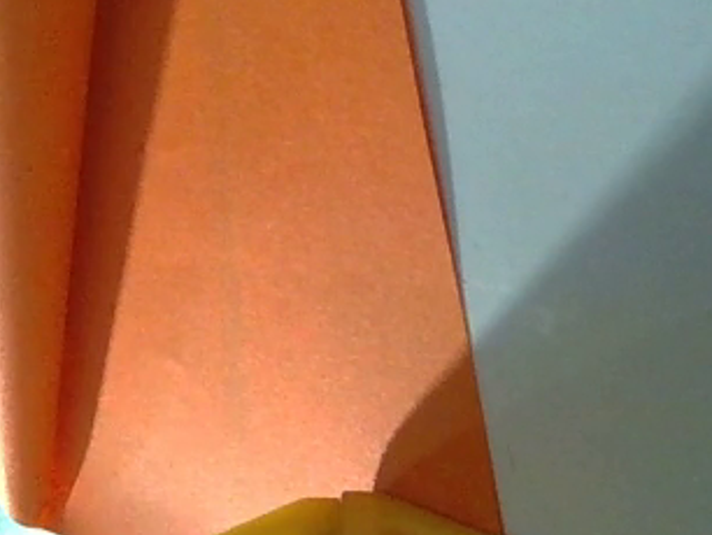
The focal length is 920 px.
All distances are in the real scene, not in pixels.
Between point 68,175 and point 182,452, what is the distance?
3.9 cm

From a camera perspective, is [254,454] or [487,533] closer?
[487,533]

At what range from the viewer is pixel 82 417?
136 mm

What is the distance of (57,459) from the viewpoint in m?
0.14

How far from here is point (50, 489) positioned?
0.15 m

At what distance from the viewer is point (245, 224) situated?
0.306 feet

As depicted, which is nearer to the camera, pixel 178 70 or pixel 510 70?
pixel 510 70

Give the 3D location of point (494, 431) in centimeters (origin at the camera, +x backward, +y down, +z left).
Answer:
(-7.8, 1.4, -1.1)

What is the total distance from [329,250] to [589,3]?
0.115 ft

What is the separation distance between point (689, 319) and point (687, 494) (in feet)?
0.04

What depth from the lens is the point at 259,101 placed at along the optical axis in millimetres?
86

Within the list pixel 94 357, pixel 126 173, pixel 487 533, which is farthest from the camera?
pixel 94 357

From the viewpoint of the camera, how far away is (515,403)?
0.248 ft

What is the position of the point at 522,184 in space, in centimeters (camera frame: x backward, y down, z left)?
(-6.8, -0.6, -1.2)

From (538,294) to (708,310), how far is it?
13mm

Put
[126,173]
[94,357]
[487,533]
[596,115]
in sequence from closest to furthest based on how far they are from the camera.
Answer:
1. [596,115]
2. [487,533]
3. [126,173]
4. [94,357]

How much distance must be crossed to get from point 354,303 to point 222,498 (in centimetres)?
4.2

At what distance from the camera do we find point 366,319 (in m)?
0.09

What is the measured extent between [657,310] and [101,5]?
0.07 metres

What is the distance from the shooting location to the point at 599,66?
61mm

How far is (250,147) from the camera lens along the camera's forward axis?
89 mm

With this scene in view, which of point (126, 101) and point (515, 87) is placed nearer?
point (515, 87)

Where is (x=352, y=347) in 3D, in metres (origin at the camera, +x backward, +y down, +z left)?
(-0.088, 0.007, 0.000)
